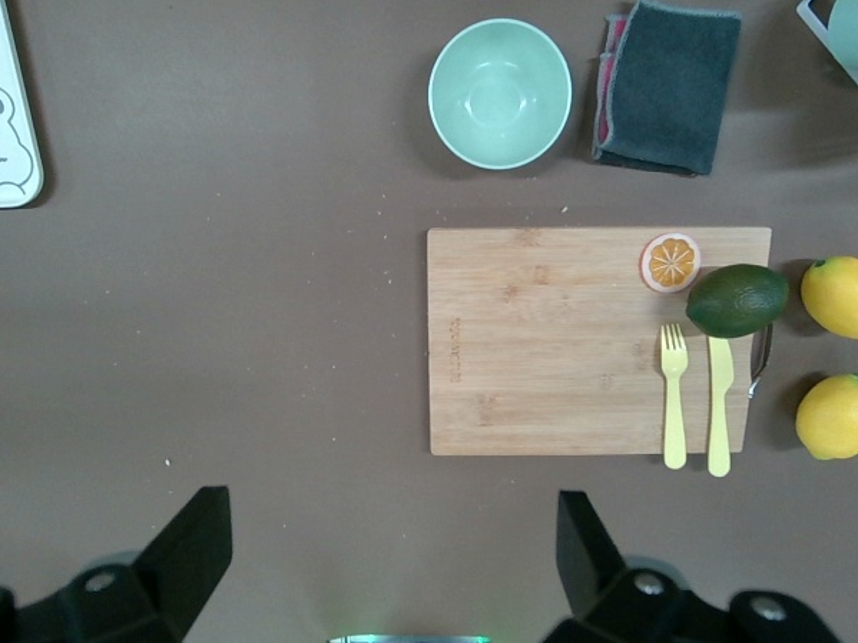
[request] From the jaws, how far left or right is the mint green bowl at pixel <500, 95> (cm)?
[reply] Right by 7.3 centimetres.
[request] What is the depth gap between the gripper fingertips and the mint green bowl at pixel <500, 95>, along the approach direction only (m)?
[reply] 0.363 metres.
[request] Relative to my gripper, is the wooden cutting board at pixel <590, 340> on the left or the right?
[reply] Right.
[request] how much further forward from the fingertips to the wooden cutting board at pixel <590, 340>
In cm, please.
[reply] 38.7 centimetres.
